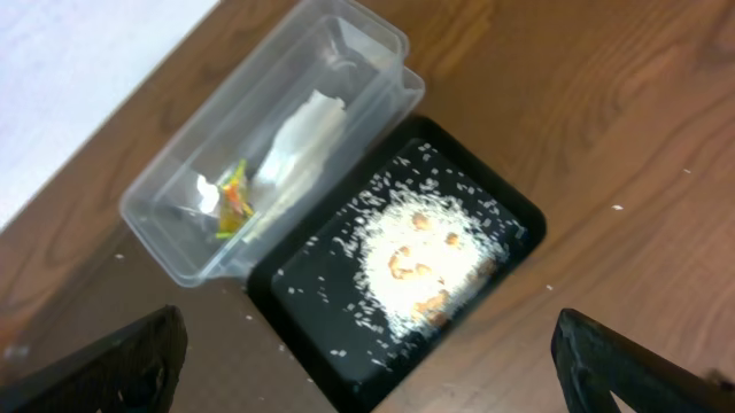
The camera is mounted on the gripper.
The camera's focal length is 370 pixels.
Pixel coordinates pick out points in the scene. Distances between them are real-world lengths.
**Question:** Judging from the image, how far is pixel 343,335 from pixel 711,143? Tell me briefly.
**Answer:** Taking depth into account, pixel 343,335 and pixel 711,143 are 16.6in apart.

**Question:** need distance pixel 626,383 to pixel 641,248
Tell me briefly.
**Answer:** The distance separating pixel 626,383 and pixel 641,248 is roughly 14.3in.

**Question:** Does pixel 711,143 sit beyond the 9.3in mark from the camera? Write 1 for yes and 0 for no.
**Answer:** 1

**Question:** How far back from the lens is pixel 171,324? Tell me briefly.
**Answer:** The distance from the camera to pixel 171,324 is 3.6in.

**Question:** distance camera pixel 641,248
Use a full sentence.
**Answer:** Relative to the camera, pixel 641,248 sits at a depth of 14.2in.

